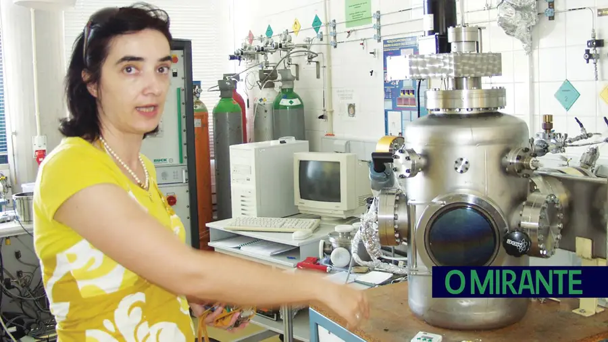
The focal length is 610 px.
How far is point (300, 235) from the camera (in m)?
2.904
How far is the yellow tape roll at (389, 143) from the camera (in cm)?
150.1
